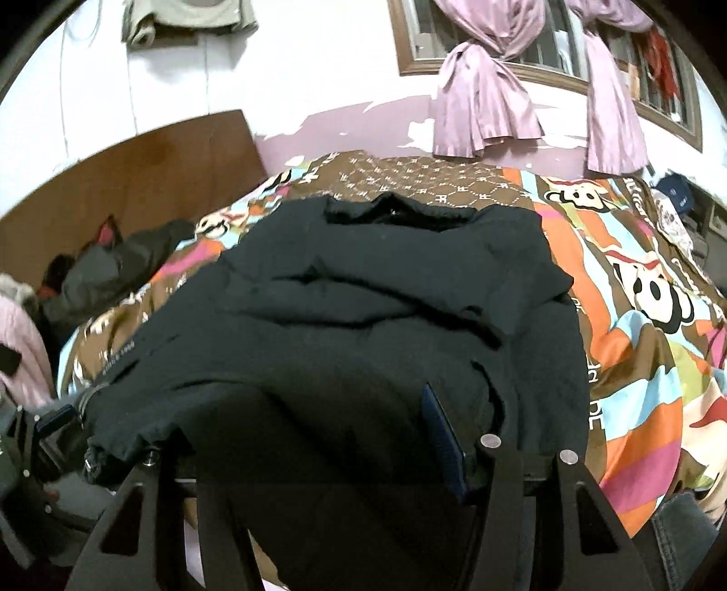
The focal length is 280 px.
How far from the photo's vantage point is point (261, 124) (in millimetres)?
1240

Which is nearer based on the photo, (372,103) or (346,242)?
(346,242)

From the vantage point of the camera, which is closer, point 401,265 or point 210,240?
point 401,265

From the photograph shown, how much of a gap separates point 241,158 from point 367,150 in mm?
667

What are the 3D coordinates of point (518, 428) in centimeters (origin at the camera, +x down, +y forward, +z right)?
(8.7, 18.1, 12.6)

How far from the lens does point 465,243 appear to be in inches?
13.27

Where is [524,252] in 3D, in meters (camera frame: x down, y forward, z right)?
(-0.071, 0.265, 0.183)

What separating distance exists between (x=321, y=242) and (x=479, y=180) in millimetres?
554

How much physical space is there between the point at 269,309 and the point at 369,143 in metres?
1.264

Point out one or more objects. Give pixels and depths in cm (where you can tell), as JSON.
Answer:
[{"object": "wall", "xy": [317, 68]}, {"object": "black padded jacket", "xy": [363, 318], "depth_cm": 26.7}, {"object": "wooden headboard", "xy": [136, 167]}, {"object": "bed", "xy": [644, 318]}, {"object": "patterned bedspread", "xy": [636, 282]}]

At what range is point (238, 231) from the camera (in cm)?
78.4

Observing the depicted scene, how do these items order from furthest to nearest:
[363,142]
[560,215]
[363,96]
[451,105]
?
[363,142] > [363,96] > [451,105] > [560,215]

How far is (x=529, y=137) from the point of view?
0.843m

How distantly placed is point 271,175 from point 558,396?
171.7 cm

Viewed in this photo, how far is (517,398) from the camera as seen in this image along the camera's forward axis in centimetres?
20.0

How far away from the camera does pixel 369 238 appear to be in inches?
13.10

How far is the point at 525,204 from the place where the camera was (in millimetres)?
508

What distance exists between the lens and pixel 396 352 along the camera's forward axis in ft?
0.805
